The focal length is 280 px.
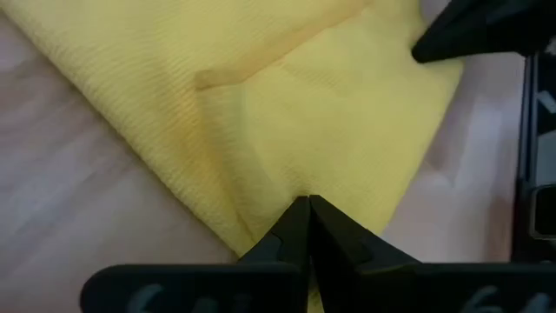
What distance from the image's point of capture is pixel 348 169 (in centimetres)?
12.8

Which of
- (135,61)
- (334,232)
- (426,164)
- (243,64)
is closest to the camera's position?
(334,232)

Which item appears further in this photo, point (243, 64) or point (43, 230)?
point (243, 64)

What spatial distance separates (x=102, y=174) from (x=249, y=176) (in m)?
0.047

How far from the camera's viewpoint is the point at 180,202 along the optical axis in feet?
0.308

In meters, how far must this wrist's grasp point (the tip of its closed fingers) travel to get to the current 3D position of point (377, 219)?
0.040

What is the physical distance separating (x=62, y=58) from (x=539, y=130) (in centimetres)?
34.3

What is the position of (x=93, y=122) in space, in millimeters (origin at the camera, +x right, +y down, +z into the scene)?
(-61, -12, 90)

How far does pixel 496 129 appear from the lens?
22.1cm

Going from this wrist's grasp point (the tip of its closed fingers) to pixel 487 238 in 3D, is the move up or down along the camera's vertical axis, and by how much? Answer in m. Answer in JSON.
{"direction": "down", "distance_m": 0.029}

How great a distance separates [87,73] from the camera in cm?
8.8

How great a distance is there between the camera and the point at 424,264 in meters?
0.036

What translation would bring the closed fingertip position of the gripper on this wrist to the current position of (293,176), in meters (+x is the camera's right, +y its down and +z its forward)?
(-0.005, -0.012, 0.003)

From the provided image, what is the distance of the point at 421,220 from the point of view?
0.481 feet

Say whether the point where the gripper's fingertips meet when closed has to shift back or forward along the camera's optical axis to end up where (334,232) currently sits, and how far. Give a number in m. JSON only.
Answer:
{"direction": "back", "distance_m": 0.036}

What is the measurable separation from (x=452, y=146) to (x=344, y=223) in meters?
0.144

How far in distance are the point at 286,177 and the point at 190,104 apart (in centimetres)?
4.5

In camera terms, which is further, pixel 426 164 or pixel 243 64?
pixel 426 164

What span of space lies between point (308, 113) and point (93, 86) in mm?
82

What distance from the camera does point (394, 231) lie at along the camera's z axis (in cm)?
13.5

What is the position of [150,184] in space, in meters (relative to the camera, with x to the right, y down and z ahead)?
(-0.042, 0.008, 0.092)

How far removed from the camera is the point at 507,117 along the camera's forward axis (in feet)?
0.780

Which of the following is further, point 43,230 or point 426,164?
point 426,164

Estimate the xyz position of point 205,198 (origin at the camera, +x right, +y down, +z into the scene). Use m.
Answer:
(-0.025, 0.013, 0.095)

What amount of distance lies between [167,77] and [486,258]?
192 millimetres

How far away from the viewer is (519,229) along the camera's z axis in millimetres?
179

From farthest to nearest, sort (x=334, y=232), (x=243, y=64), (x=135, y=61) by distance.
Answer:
(x=243, y=64), (x=135, y=61), (x=334, y=232)
